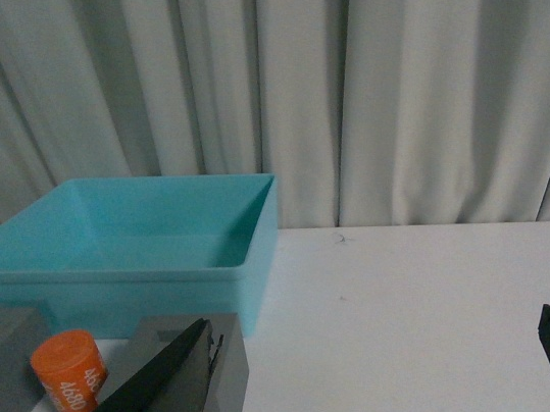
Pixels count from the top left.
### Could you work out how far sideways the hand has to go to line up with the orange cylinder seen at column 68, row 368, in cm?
left: 22.3 cm

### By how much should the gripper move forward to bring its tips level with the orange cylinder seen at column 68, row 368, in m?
around 0.155 m

